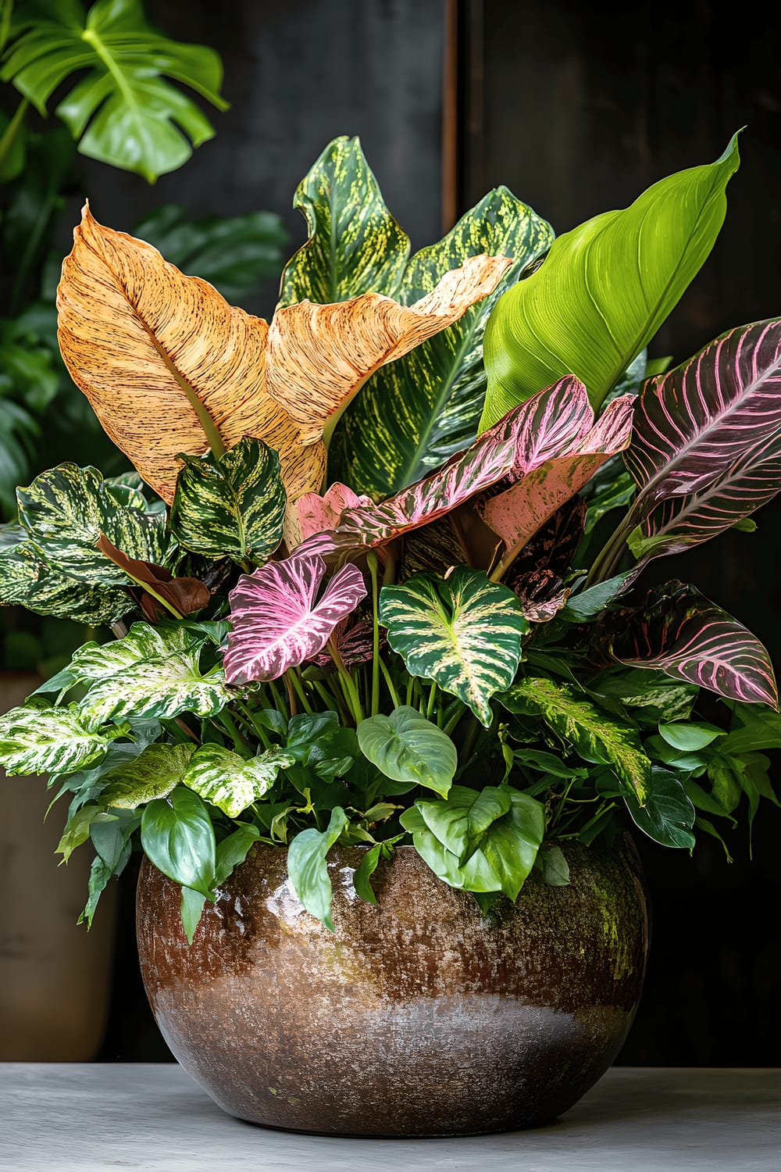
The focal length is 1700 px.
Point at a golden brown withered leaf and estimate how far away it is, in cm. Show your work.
Pixel: (168, 361)
Opposite edges: (69, 255), (299, 494)
Size in pixels = √((299 − 69)² + (494 − 255)²) = 332 px
Actual size ≈ 26.4 cm
Distance = focal length × actual size ÷ size in pixels = 1700 × 26.4 ÷ 332 = 135.2 cm
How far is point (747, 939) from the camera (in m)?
1.824
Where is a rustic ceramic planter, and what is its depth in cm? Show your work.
Pixel: (397, 994)
Opposite edges: (151, 1001), (640, 987)
Size in pixels = √((640 − 151)² + (1001 − 987)²) = 489 px
Actual size ≈ 37.6 cm
Distance = focal length × actual size ÷ size in pixels = 1700 × 37.6 ÷ 489 = 130.7 cm
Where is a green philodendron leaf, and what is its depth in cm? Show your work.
Pixel: (434, 363)
Opposite edges: (372, 494), (514, 197)
Size in pixels = √((514 − 372)² + (494 − 197)²) = 329 px
Actual size ≈ 29.4 cm
Distance = focal length × actual size ÷ size in pixels = 1700 × 29.4 ÷ 329 = 151.9 cm
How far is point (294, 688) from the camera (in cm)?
140.2
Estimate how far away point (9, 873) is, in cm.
177.8
